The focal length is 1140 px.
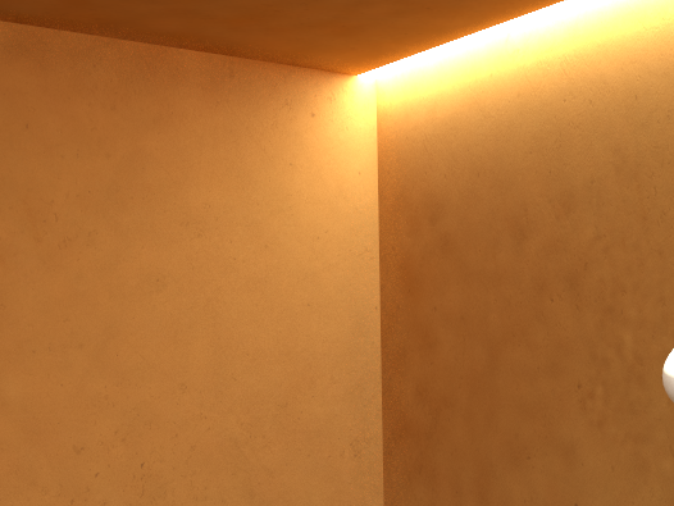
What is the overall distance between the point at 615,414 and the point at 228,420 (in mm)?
1944

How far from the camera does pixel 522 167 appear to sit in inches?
207

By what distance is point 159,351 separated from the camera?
5.45 metres

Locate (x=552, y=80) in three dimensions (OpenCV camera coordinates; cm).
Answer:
(97, -77, 511)

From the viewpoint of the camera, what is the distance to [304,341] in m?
5.89

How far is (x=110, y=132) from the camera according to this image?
5411 mm

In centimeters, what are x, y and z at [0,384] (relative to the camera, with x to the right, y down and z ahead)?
(-147, 58, 503)

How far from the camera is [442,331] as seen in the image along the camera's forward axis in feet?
18.7

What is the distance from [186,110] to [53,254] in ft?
3.22

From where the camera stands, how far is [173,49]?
5.62 m

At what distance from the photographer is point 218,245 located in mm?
5669

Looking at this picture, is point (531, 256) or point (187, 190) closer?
point (531, 256)

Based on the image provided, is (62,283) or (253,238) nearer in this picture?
(62,283)

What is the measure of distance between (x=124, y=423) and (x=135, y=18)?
6.02ft

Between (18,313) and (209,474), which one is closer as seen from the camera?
(18,313)

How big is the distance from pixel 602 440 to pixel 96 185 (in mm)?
2568

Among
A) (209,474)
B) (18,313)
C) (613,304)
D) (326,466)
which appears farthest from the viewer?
(326,466)

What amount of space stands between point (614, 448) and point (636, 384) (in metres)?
0.30

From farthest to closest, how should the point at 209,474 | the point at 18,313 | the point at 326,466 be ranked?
the point at 326,466
the point at 209,474
the point at 18,313

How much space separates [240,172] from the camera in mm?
5771

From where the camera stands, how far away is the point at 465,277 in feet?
18.3

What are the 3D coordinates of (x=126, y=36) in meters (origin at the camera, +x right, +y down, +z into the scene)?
(-0.97, -1.00, 5.43)

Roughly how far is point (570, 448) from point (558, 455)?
0.28ft
